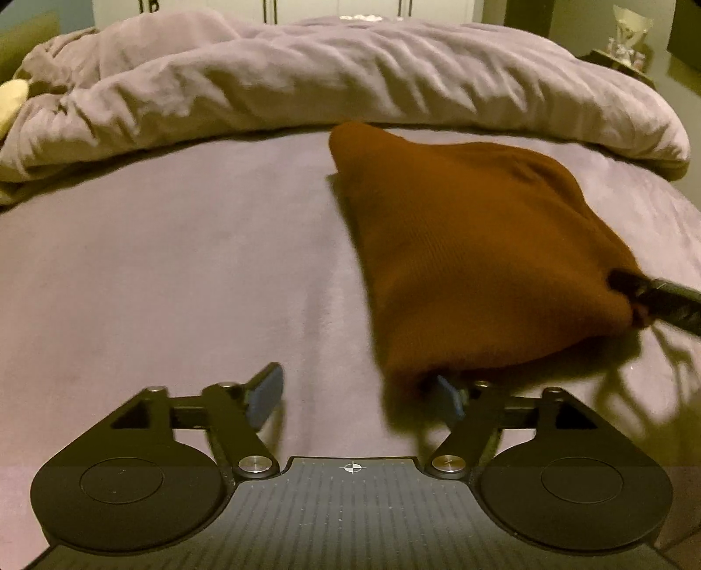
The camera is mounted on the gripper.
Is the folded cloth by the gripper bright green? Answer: No, the cloth by the gripper is brown.
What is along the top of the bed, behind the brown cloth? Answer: A bunched-up duvet
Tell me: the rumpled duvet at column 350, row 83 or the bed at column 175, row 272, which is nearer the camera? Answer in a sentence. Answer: For the rumpled duvet at column 350, row 83 versus the bed at column 175, row 272, closer to the camera is the bed.
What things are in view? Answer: A bed with a rumpled duvet, a brown cloth, black grippers, white cabinet doors and a small dark stand with items on it are in view.
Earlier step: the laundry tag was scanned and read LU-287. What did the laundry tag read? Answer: The laundry tag read LU-287.
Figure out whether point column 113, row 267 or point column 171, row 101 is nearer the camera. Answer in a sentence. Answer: The nearer to the camera, of point column 171, row 101 and point column 113, row 267, is point column 113, row 267.
